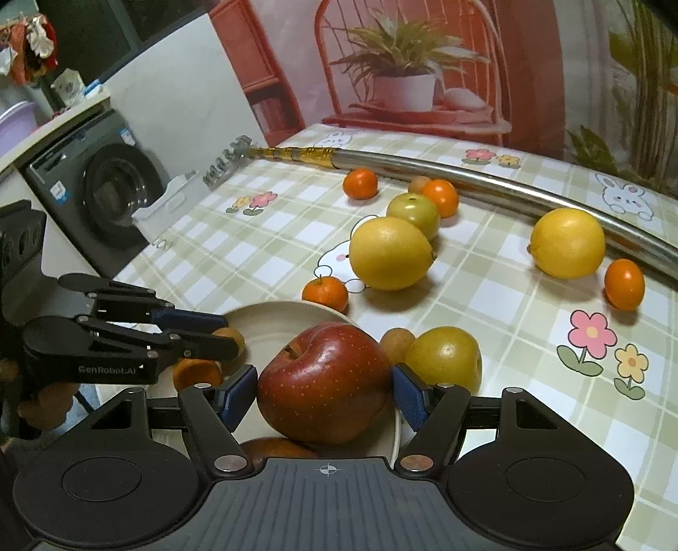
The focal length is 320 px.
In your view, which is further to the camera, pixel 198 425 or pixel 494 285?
pixel 494 285

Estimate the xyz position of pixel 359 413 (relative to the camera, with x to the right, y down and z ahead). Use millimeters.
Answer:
(14, 48, 124)

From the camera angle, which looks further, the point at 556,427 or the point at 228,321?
the point at 228,321

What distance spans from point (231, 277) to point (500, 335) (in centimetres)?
26.7

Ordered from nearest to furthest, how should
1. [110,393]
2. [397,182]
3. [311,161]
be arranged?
[110,393] → [397,182] → [311,161]

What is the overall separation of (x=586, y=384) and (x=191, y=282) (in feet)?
1.287

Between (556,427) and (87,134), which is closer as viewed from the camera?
(556,427)

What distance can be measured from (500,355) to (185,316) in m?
0.228

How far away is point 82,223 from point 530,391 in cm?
141.2

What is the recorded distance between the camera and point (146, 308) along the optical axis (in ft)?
0.716

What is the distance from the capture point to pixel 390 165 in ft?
1.136

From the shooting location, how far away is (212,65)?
1.035 meters

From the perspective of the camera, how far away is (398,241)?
0.215 metres

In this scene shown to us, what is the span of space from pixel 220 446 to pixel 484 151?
0.447 meters

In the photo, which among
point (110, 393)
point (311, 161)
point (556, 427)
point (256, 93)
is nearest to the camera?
point (556, 427)

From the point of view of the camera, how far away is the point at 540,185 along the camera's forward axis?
0.281 meters

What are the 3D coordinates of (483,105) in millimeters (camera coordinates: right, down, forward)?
(307, -372, 478)

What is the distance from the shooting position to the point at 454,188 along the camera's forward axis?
27.5 centimetres

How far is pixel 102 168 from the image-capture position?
1054mm

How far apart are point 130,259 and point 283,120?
879mm

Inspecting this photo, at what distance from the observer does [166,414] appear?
83 millimetres

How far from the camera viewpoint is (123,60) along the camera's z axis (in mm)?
983

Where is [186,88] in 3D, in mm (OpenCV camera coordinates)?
(-628, -940, 1105)
